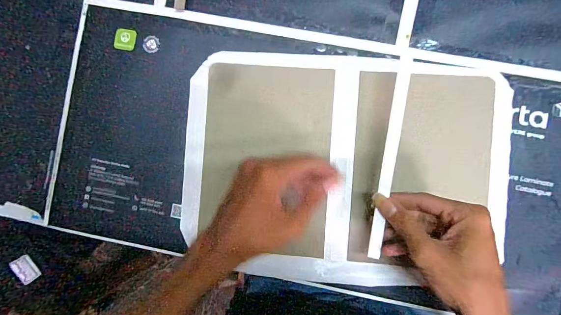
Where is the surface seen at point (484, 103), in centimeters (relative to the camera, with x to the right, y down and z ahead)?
(22.3, -5.9, 34.9)

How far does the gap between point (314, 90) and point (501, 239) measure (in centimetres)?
26.0

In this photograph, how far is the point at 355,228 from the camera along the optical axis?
0.356 m

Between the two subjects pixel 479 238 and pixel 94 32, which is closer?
pixel 479 238

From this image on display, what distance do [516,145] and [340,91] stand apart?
19.8 cm

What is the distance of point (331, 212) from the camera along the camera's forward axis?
362 mm

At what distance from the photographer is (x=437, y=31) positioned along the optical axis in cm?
35.6

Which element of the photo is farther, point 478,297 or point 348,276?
point 348,276

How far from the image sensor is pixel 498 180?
34.4 centimetres

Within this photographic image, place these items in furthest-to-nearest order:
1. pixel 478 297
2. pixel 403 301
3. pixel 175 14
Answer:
pixel 175 14, pixel 403 301, pixel 478 297

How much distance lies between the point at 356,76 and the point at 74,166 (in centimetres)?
34.6

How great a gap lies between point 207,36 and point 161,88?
8.3 centimetres

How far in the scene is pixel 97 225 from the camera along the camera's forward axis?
37.3 centimetres

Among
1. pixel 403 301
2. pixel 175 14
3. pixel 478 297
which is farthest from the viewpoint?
pixel 175 14

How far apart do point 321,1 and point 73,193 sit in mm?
364

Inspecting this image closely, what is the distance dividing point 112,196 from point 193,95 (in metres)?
0.153

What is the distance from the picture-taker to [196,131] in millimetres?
374

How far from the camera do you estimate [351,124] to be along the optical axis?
1.181 ft

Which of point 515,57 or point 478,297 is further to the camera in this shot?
point 515,57

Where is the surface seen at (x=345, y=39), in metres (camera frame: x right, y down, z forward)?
(0.075, -0.135, 0.366)

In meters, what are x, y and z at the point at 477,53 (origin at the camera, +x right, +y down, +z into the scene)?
(0.218, -0.115, 0.353)

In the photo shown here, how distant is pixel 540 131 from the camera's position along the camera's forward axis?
1.130 ft

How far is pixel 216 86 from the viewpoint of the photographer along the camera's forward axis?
1.205 ft
